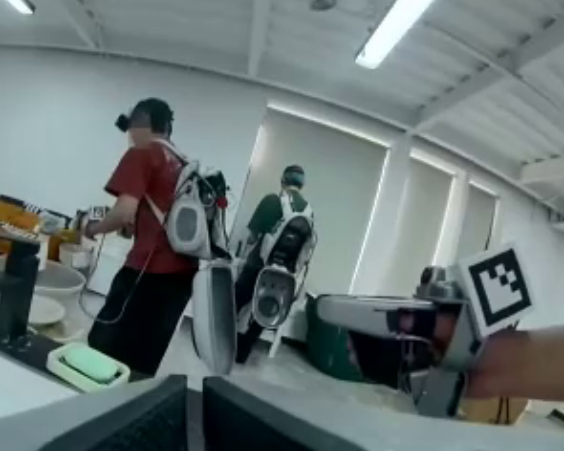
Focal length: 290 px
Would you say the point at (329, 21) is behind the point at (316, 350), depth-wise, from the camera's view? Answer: no
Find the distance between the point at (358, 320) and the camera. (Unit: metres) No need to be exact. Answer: 0.3 meters
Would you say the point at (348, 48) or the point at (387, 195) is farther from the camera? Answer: the point at (387, 195)
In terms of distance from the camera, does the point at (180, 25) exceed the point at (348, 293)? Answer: no
